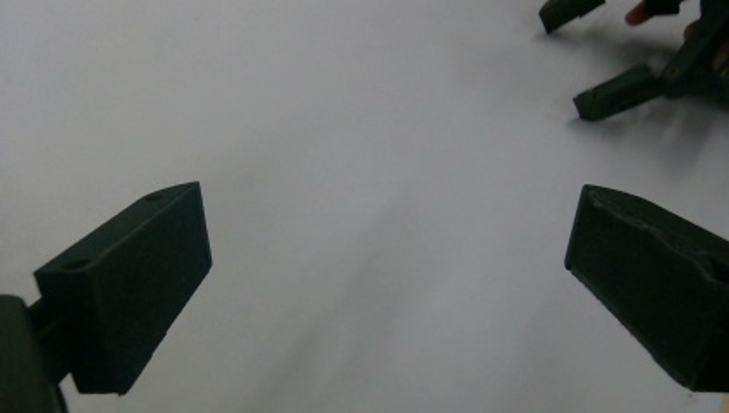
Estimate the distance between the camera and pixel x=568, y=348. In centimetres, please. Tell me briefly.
16.5 cm from the camera.
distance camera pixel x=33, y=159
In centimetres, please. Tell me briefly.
Estimated at 20.0 cm.
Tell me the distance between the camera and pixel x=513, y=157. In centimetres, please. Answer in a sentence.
The camera is 22.0 cm from pixel x=513, y=157.
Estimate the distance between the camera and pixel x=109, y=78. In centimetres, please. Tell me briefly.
Roughly 23.5 cm.
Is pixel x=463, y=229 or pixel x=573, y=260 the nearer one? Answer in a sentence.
Pixel x=573, y=260 is the nearer one.
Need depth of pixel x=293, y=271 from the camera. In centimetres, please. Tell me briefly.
Maybe 17.6 cm.
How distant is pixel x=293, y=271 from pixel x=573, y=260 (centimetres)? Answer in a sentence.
I'd say 12.2 cm.
